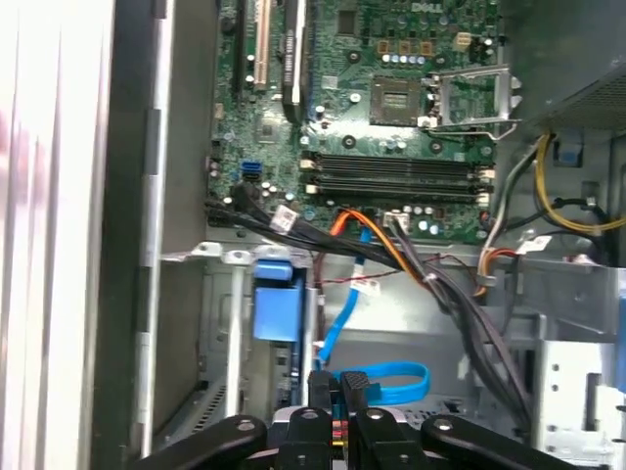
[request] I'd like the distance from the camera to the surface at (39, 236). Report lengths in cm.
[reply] 36.1
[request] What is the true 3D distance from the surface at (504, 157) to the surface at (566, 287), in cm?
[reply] 15.6
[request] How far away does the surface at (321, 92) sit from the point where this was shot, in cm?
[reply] 33.7
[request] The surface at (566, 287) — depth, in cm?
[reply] 22.4
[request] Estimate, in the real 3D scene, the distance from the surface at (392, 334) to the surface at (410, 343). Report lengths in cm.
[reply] 1.8
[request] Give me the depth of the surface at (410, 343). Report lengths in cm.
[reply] 35.1
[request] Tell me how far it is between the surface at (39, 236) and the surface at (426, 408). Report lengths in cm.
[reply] 38.9
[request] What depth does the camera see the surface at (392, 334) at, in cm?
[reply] 35.1
